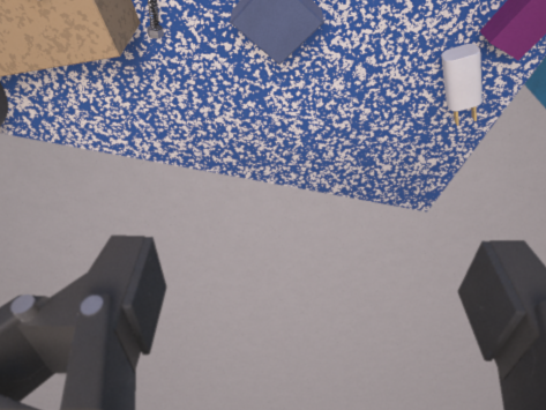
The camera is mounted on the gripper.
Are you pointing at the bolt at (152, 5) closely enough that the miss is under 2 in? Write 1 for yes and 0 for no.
0
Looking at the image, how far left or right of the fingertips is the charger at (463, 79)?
4.6 in right
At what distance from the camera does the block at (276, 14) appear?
9.5 in
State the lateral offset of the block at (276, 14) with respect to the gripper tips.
0.5 in left
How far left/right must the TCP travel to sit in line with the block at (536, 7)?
5.6 in right
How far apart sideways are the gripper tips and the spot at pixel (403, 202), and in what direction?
4.3 in right
